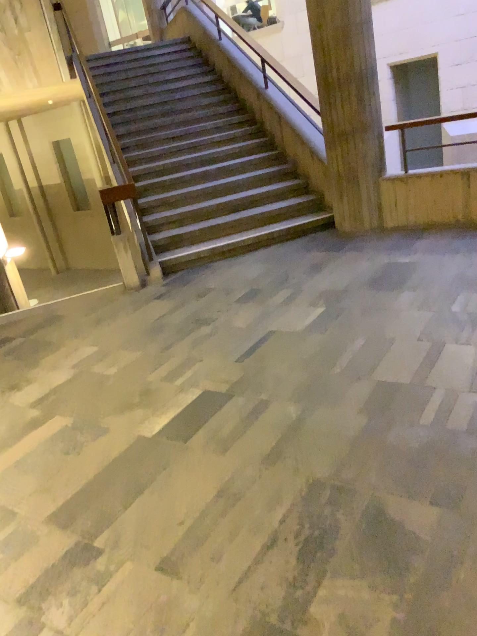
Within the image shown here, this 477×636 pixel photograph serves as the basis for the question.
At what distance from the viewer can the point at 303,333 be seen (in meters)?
3.29

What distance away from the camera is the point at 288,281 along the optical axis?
13.9ft

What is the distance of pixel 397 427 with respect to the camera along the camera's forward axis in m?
2.23

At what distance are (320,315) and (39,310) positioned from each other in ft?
8.71

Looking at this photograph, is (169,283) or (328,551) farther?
(169,283)

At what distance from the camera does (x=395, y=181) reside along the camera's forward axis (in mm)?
4953

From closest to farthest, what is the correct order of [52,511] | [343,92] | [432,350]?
[52,511] < [432,350] < [343,92]

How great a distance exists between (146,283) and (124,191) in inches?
34.7

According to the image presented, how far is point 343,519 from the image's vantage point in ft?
5.96

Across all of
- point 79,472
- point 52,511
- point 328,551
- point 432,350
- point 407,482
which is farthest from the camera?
point 432,350

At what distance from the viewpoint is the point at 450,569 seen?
5.13 ft

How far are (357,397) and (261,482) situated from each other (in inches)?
27.3

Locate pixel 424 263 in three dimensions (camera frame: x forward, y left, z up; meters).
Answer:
(4.02, -1.43, 0.36)

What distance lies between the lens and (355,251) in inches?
183

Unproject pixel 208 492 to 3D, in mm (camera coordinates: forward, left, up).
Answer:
(2088, 113, -716)

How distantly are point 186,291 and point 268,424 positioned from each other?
226 cm

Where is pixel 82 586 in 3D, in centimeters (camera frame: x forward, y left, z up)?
(177, 52, -93)

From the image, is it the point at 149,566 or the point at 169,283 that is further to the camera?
the point at 169,283

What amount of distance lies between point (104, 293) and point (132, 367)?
1.78 meters

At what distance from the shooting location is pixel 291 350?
122 inches

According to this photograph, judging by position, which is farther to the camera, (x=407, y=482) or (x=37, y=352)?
(x=37, y=352)

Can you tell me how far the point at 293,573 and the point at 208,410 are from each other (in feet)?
3.65

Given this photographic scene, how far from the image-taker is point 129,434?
259 centimetres
